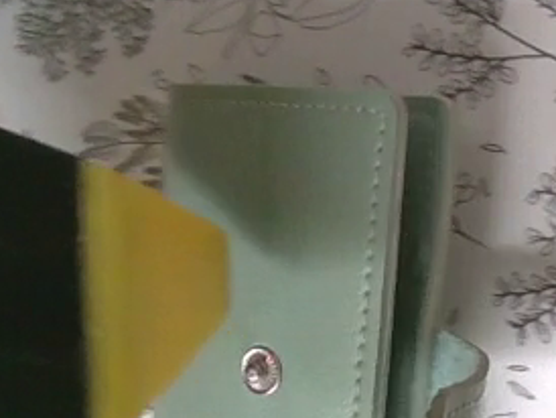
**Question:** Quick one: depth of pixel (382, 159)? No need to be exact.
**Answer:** Approx. 13 centimeters

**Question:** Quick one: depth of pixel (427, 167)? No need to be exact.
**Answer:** Approx. 14 centimeters

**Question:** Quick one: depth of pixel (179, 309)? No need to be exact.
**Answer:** Approx. 12 centimeters

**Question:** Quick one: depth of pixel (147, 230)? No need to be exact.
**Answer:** Approx. 11 centimeters

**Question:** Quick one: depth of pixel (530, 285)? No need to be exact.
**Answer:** Approx. 15 centimeters

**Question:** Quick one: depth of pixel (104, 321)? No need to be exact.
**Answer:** Approx. 10 centimeters

